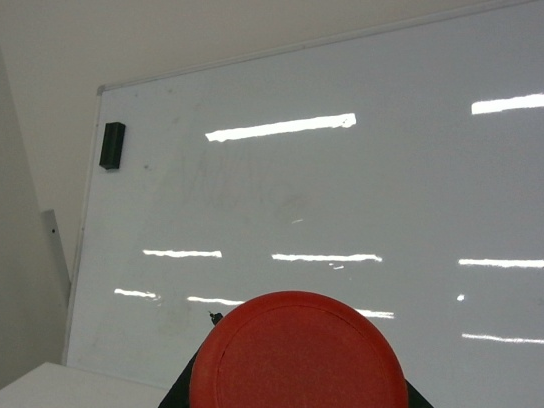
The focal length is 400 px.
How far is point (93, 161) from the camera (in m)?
1.117
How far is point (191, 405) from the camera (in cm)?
6.9
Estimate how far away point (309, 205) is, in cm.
81.9
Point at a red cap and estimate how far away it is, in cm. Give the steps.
Location: (299, 394)
Edges: (190, 385), (405, 385)
Size in the image = 405 - 190 = 215 px
Actual size ≈ 3.8 cm
Distance = focal length * actual size / size in the image = 400 * 3.8 / 215 = 7.1 cm
